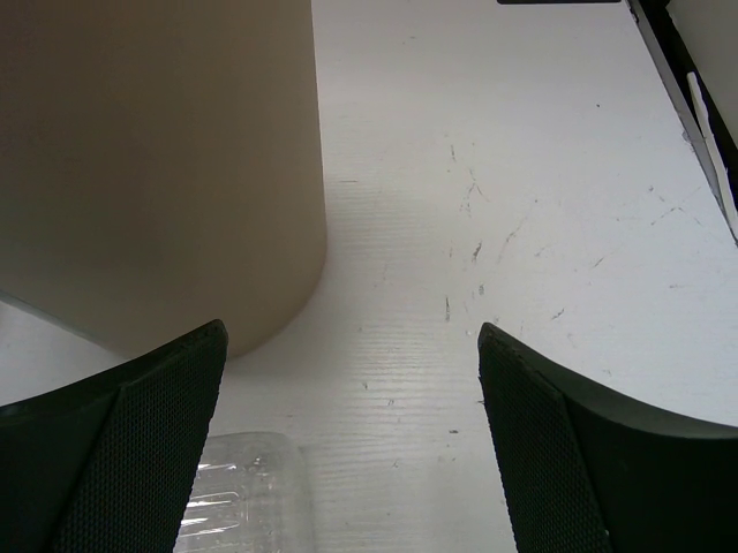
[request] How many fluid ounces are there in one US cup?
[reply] 8 fluid ounces
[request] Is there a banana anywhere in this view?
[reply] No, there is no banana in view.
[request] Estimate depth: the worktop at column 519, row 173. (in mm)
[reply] 307 mm
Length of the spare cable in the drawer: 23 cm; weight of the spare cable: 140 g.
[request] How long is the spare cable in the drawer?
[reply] The spare cable is 23 cm long.
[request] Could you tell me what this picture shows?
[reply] Two dark, textured gripper fingers reach over a scuffed white surface, with a large brownish rounded object at the upper left and a clear plastic item at the lower left.
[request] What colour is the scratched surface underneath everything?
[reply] White
